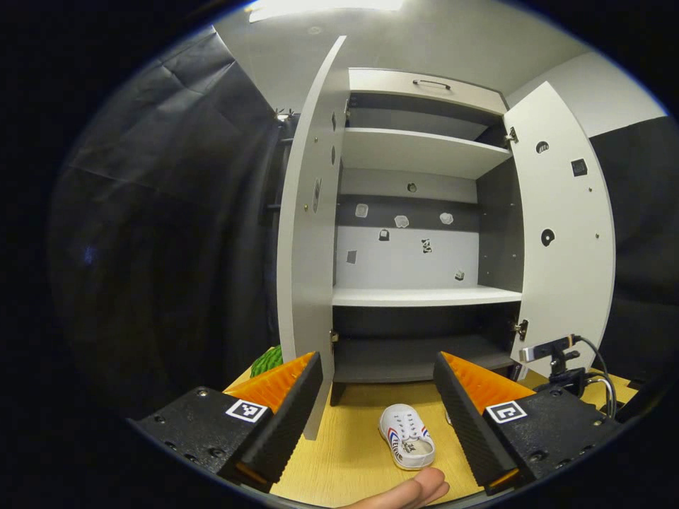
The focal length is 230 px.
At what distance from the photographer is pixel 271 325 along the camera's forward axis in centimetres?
100.2

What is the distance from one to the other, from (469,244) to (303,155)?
2.151 ft

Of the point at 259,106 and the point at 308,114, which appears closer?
the point at 308,114

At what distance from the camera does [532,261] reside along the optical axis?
14.16 inches

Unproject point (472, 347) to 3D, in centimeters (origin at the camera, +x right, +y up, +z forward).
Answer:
(34.9, -29.3, 48.9)

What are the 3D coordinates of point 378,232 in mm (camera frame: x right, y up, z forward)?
(120, 76, 686)

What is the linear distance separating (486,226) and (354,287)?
474 millimetres

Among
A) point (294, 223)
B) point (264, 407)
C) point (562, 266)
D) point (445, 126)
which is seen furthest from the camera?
point (445, 126)

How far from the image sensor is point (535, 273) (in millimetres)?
344

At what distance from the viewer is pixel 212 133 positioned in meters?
0.543

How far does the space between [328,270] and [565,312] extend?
44.2 centimetres

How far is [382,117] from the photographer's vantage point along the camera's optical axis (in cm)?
59.1

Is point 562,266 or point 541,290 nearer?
point 562,266

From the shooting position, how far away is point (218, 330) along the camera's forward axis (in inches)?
28.81

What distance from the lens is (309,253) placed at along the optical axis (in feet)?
0.787

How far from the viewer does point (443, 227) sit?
662 mm

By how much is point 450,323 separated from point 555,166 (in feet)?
1.971

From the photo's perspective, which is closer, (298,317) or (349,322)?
(298,317)

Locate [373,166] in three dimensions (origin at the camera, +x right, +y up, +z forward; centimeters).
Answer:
(9.8, 32.2, 67.1)

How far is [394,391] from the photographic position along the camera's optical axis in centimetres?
47.7

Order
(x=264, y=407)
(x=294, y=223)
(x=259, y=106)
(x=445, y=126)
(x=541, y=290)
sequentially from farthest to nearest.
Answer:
(x=259, y=106), (x=445, y=126), (x=541, y=290), (x=294, y=223), (x=264, y=407)

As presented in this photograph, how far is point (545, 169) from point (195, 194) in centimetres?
91.4

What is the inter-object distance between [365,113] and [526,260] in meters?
0.659
